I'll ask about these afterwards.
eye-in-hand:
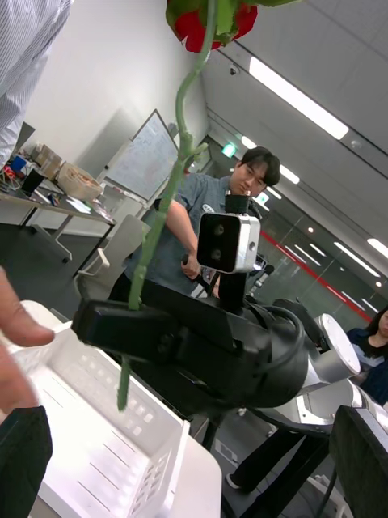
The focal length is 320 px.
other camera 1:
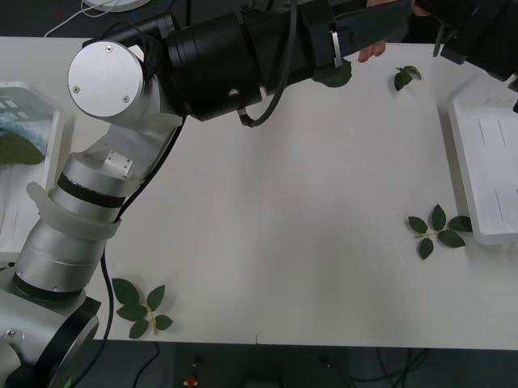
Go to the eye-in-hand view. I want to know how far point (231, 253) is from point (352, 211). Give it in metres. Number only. 5.48
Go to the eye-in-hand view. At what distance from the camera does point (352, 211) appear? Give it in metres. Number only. 5.02
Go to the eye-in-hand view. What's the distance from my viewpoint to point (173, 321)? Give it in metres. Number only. 0.20
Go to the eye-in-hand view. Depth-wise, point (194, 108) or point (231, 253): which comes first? point (231, 253)
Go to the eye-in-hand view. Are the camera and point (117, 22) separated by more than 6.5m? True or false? False.
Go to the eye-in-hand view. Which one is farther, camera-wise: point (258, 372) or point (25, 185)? point (25, 185)
